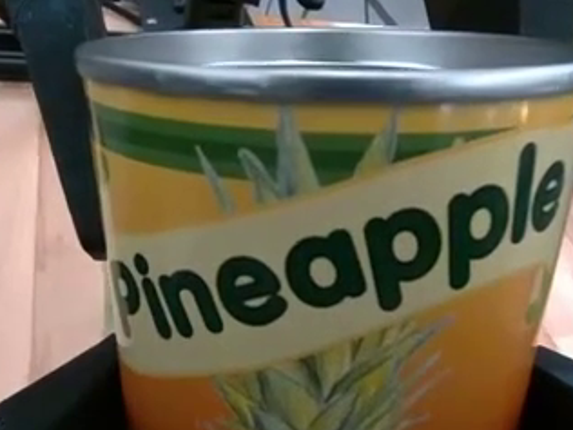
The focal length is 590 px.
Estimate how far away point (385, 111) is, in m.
0.06
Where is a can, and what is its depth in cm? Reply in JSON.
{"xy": [336, 166], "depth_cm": 5.9}
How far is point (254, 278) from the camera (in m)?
0.07
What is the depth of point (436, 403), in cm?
7.2
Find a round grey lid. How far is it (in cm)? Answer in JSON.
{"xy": [135, 62], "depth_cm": 6.3}
